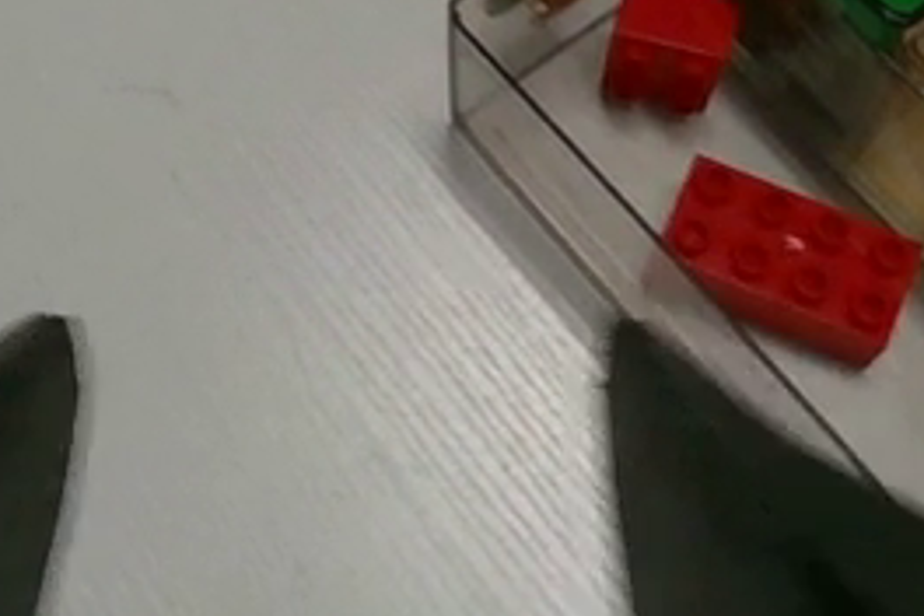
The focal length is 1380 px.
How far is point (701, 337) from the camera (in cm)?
36.5
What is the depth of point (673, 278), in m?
0.339
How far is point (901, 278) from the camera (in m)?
0.354
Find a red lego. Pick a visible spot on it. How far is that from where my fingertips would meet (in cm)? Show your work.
Where the fingertips would meet: at (338, 351), depth: about 14.9 cm
Red lego: at (789, 264), depth: about 35.5 cm
Ahead = object depth - fingertip depth = 35.5 - 14.9 = 20.6 cm
Right of the fingertips: about 10.8 cm
Down from the fingertips: about 0.0 cm
Distance = sqrt(ahead^2 + right^2 + down^2) = sqrt(20.6^2 + 10.8^2 + 0.0^2) = 23.3 cm
